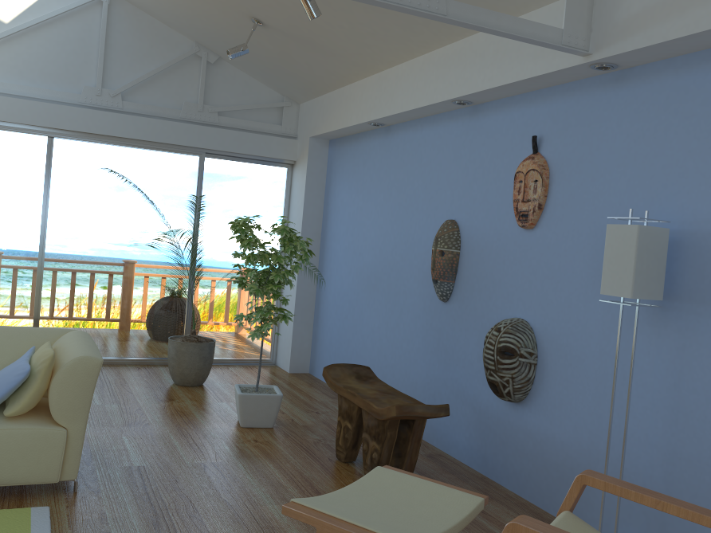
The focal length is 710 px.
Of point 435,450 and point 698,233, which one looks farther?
point 435,450

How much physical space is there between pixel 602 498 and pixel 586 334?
786 millimetres

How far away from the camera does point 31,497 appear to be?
10.5ft

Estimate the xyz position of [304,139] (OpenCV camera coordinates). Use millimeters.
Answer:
(-475, -1191, 6623)

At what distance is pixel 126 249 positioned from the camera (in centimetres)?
627

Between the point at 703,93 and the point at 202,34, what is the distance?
4446mm

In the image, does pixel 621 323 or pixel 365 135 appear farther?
pixel 365 135

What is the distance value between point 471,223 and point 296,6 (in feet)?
6.29

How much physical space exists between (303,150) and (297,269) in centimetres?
222

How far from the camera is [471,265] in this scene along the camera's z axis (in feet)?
14.3

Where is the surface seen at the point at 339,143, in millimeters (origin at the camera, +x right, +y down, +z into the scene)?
(-140, -1108, 6364)

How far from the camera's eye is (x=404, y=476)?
104 inches

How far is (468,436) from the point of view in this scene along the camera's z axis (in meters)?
4.27

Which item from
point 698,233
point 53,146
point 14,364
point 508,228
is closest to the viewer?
point 698,233

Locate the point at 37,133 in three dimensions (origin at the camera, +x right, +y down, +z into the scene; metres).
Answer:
(-2.66, -1.11, 5.89)

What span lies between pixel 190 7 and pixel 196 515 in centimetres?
409

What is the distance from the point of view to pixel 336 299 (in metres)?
6.20

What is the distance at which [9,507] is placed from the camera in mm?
3082

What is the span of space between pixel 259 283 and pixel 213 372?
1.96 metres

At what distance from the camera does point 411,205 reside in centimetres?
509

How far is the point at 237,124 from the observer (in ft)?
21.6

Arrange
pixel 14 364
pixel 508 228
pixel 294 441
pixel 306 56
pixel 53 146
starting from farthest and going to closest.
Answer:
1. pixel 53 146
2. pixel 306 56
3. pixel 294 441
4. pixel 508 228
5. pixel 14 364

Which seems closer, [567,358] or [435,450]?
[567,358]
